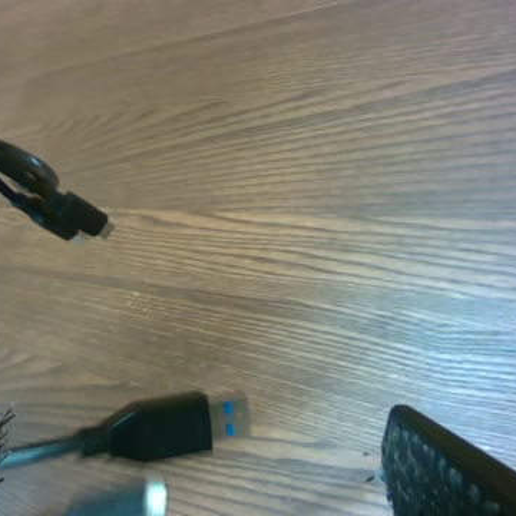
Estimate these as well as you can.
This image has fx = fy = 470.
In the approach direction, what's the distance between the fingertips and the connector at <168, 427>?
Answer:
196 millimeters forward.
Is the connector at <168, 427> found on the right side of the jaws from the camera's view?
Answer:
No.
